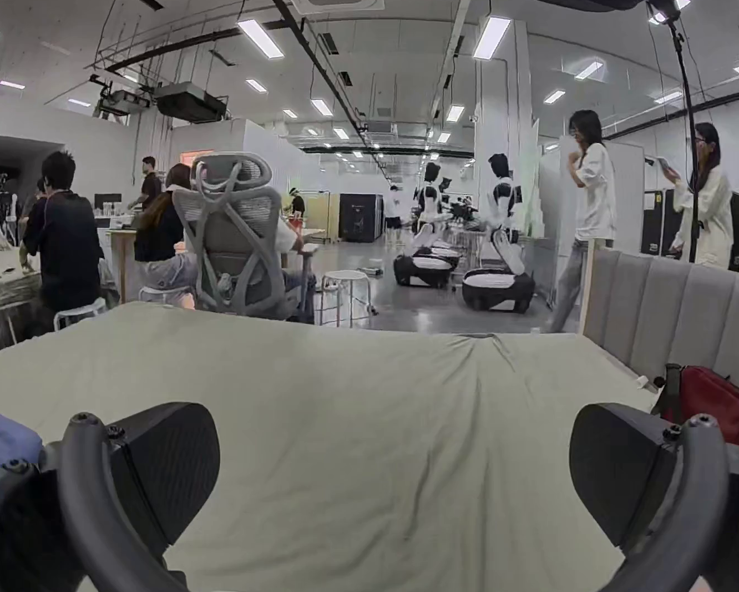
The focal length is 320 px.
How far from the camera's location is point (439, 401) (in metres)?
0.714

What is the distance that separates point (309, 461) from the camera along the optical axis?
1.707 feet

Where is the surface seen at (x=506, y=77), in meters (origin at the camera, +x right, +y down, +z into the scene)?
(2.575, -4.089, 4.603)

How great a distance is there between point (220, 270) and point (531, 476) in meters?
1.355

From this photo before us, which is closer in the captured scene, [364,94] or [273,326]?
[273,326]

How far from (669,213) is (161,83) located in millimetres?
9752

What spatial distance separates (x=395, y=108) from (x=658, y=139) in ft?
21.643

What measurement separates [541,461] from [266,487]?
0.476m

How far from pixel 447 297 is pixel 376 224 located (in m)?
4.161

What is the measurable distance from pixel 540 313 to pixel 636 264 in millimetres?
2243

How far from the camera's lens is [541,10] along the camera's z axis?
133.66 inches

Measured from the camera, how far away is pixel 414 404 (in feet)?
2.316

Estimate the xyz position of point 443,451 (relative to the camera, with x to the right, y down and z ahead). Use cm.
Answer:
(13.2, 29.8, 54.6)

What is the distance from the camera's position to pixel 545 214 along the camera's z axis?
3081mm

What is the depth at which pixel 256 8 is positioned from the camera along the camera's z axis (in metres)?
3.339

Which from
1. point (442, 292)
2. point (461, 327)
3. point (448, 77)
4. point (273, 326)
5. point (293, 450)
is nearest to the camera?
point (293, 450)

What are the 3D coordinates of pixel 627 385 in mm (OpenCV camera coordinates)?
(690, 276, 653)

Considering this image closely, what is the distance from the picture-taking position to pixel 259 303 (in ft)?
4.635

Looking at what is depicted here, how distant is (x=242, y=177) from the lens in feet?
3.794

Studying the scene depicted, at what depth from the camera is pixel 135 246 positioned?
1547 millimetres

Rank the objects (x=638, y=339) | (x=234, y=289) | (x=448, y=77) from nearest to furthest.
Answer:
(x=638, y=339)
(x=234, y=289)
(x=448, y=77)

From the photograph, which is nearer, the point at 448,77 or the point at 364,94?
the point at 448,77

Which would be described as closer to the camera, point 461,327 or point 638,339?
point 638,339
